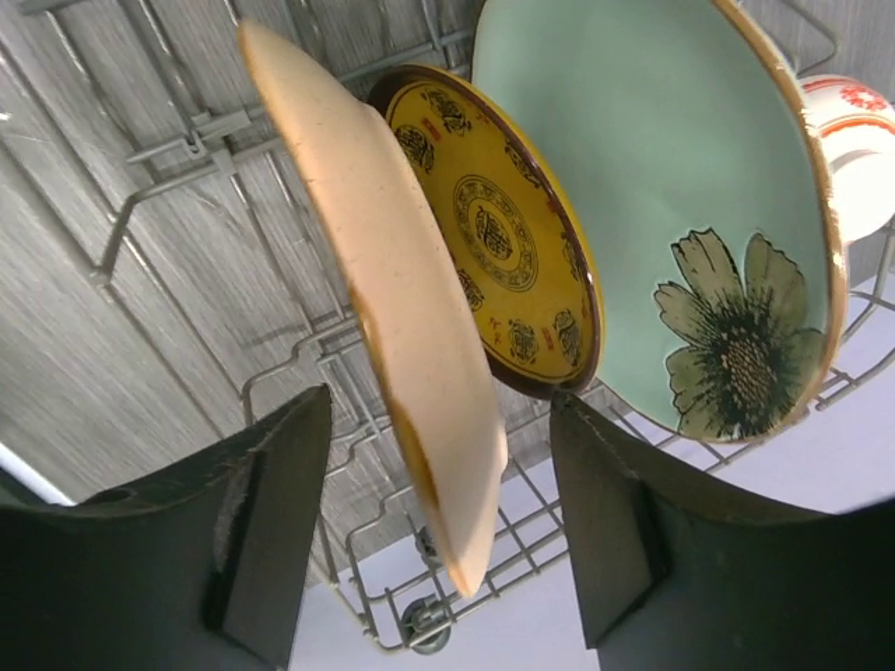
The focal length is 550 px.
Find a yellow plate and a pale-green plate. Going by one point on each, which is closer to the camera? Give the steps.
Yellow plate: pixel (511, 231), depth ≈ 22.1 cm
Pale-green plate: pixel (657, 168), depth ≈ 19.4 cm
Comparison: 19.4 < 22.1
Closer to the camera: pale-green plate
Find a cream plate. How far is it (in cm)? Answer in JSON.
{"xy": [406, 308], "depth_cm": 11.3}
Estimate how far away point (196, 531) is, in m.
0.071
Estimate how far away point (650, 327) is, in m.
0.229
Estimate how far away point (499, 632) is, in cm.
39.9
